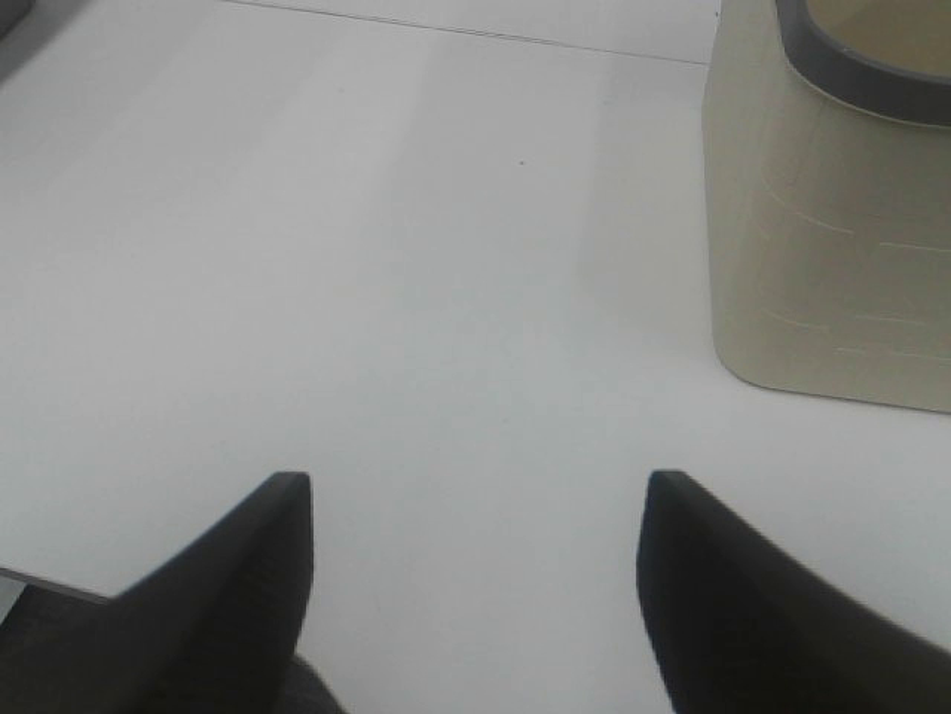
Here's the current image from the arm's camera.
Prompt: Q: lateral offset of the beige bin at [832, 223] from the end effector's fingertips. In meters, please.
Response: Approximately 0.165 meters to the right.

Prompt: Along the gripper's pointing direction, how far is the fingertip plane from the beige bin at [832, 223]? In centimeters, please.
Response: The beige bin at [832, 223] is 22.7 centimeters ahead.

